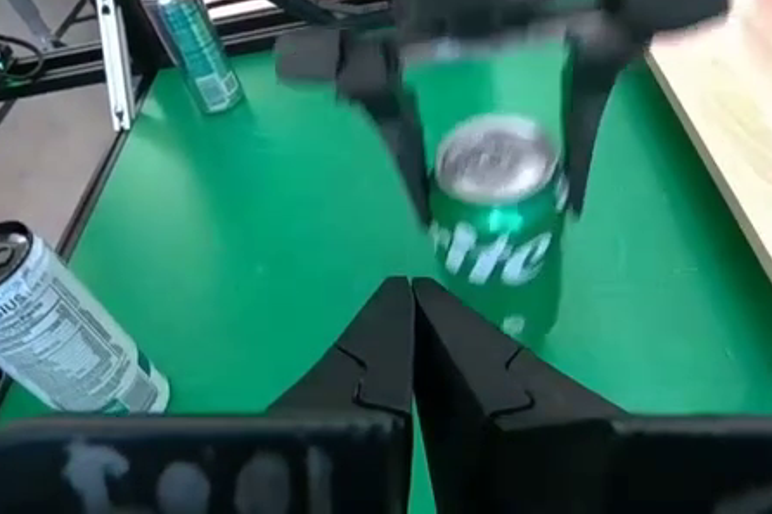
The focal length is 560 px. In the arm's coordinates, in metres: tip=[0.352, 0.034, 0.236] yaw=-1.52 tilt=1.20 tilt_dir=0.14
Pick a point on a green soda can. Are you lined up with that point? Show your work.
Green soda can: pixel (501, 229)
Going straight down, the gripper lands: below the image
Offset right in the image ≈ 0.030 m
Offset up in the image ≈ 0.105 m
Image right, in the arm's axes = (cos(yaw), sin(yaw)) = (cos(-1.52), sin(-1.52)) = (0.051, -0.999)
Image up, in the arm's axes = (-sin(yaw), cos(yaw)) = (0.999, 0.051)
Move = offset right · image right + offset up · image up = 0.030 · (0.051, -0.999) + 0.105 · (0.999, 0.051) = (0.106, -0.025) m
New position = tip + move = (0.352, 0.034) + (0.106, -0.025) = (0.458, 0.009) m
Length of the move = √(0.106² + (-0.025)²) = 0.109 m
Lined up (within 0.02 m)? 0.109 ≥ 0.02, so no
